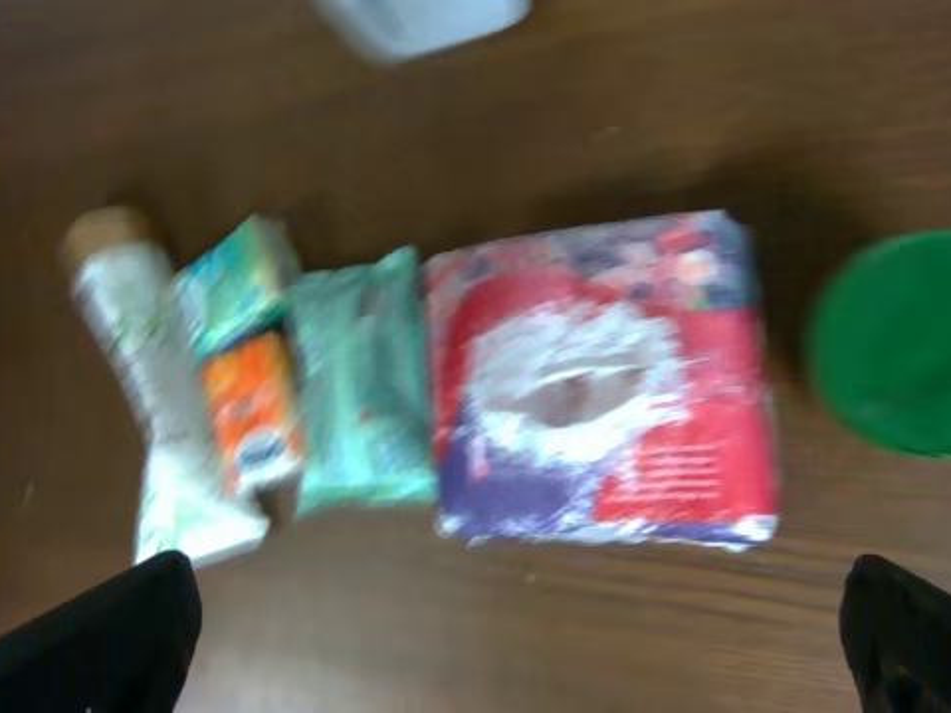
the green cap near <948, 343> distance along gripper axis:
9.2 cm.
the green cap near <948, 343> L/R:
Right.
